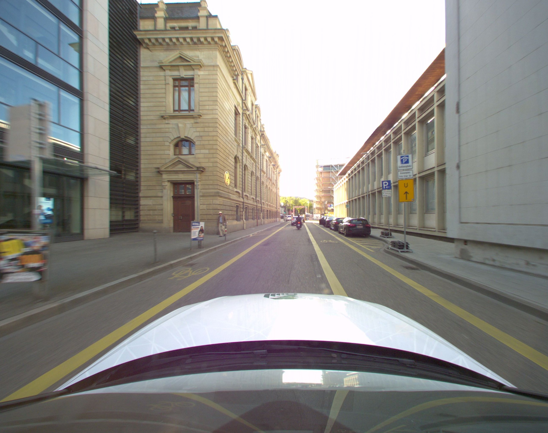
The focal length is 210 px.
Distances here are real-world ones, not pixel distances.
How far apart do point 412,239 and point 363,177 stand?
669 inches

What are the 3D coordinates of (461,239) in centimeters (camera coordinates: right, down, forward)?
(614, 78, 686)

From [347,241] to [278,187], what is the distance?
47945 millimetres

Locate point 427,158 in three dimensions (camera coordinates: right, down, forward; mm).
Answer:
(9739, -3629, 13313)

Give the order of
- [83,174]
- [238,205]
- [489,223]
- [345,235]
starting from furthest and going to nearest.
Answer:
[238,205]
[345,235]
[83,174]
[489,223]

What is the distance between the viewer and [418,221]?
13.8 m

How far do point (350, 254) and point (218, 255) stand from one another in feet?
17.2

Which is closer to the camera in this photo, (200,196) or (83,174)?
(83,174)

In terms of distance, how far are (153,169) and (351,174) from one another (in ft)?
90.9

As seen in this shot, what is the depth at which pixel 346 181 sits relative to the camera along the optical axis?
37074mm

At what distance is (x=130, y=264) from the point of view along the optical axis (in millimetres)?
5875

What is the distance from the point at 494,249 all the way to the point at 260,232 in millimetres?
16065

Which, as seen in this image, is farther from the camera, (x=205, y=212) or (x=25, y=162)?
(x=205, y=212)

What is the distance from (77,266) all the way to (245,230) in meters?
14.6

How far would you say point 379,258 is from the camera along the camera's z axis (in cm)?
755

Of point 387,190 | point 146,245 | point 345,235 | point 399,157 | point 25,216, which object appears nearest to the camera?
point 399,157

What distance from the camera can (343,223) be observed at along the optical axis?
16623 millimetres

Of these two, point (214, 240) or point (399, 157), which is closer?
point (399, 157)

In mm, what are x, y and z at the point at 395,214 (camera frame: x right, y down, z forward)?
(10138, -96, 17612)

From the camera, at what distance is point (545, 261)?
4677 millimetres

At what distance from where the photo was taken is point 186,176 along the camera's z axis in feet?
51.5

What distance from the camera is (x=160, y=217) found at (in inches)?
625

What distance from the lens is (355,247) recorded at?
10026mm
